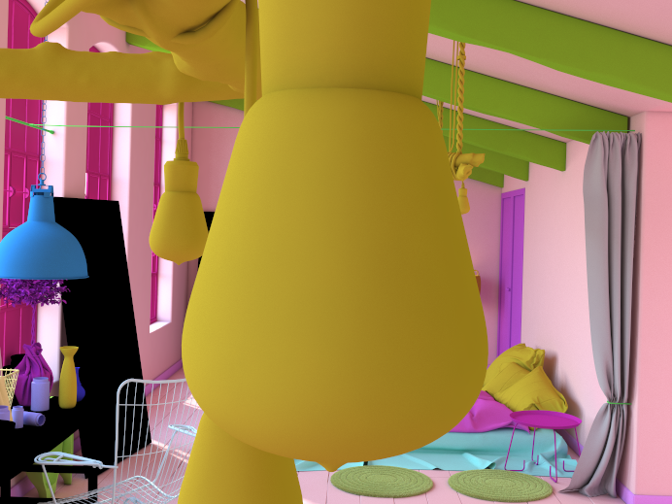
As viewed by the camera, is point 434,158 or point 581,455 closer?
point 434,158

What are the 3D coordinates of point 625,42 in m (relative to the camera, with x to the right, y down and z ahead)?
(1.57, -1.13, 4.63)

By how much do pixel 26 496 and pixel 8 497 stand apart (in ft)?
3.11

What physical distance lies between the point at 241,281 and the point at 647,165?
6528 millimetres

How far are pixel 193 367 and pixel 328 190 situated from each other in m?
0.07

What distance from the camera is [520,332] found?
10720mm

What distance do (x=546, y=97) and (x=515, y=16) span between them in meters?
2.12

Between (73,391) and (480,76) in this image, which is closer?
(73,391)

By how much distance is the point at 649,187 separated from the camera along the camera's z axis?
6.32 m

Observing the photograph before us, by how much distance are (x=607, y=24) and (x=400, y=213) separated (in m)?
4.74

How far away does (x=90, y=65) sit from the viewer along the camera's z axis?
4.37 ft

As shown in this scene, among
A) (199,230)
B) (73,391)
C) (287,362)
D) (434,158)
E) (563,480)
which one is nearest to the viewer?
(287,362)

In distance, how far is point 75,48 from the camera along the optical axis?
23.5 feet

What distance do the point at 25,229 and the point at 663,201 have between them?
14.5 feet

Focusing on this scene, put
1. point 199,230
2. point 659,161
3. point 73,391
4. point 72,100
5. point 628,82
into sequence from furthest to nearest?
point 659,161
point 73,391
point 628,82
point 199,230
point 72,100

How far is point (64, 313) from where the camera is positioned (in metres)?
6.77

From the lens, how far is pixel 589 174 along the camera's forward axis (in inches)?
255

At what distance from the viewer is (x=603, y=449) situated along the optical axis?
22.0ft

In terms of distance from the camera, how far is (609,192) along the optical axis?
6431 millimetres

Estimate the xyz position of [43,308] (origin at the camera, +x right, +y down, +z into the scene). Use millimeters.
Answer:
(-2397, 460, 7055)

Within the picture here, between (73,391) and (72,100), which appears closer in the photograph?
(72,100)

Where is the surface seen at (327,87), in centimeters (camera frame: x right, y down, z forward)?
(0, -5, 26)

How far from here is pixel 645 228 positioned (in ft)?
20.8
